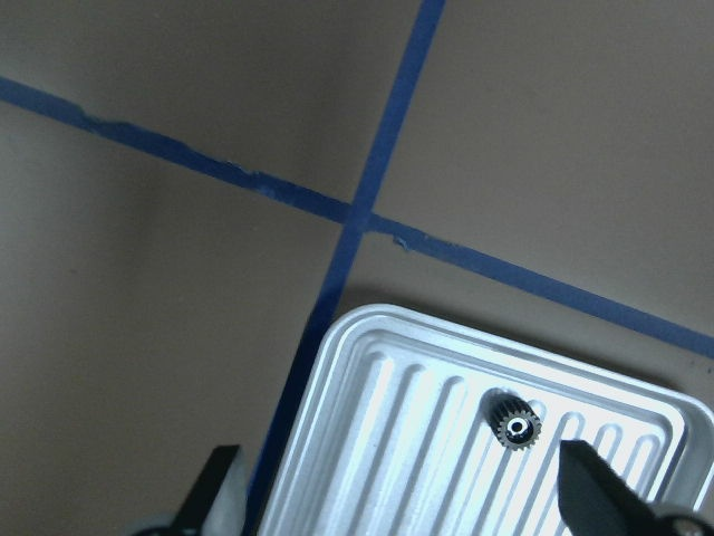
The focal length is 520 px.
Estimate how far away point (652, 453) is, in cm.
25.7
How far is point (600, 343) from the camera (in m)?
0.250
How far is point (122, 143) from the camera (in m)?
0.234
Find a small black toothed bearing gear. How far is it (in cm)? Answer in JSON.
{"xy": [514, 423], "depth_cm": 24.4}
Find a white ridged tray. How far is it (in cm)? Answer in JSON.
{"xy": [393, 452], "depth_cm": 25.3}
